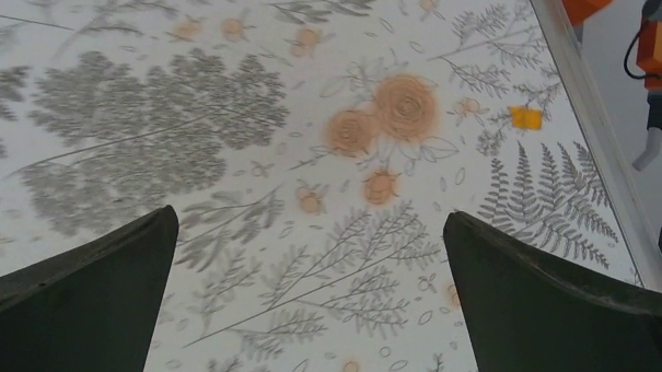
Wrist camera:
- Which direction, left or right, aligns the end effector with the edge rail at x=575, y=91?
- right
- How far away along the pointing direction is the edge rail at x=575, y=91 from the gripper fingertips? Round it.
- roughly 16 cm
